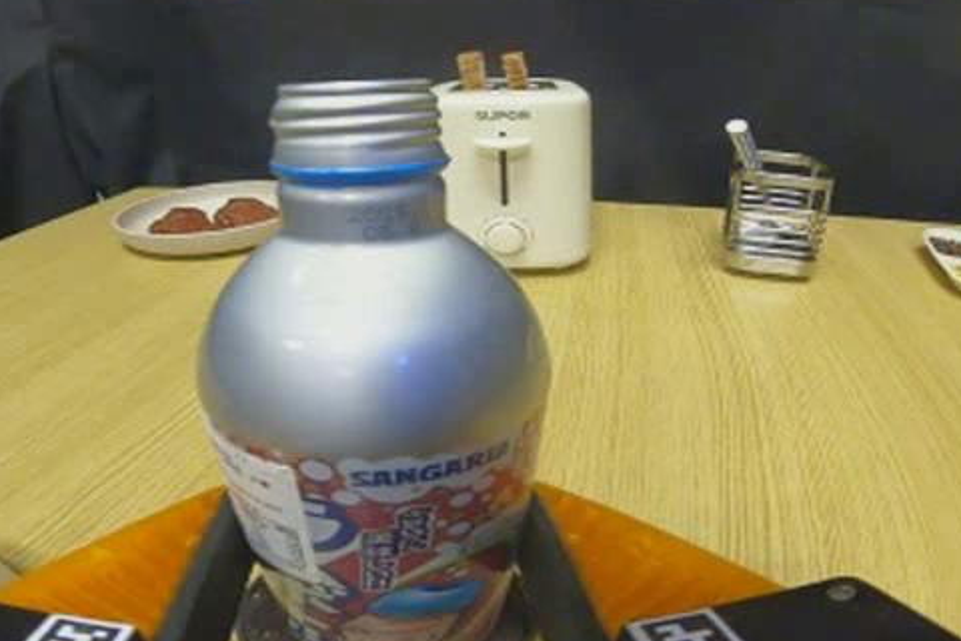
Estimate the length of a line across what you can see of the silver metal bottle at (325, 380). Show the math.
Actual span ≈ 4.8 cm
Opposite edges: (199, 380), (547, 380)
Span in the image = 547 - 199 = 348 px
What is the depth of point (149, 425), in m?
0.277
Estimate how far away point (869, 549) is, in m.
0.148
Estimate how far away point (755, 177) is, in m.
0.391
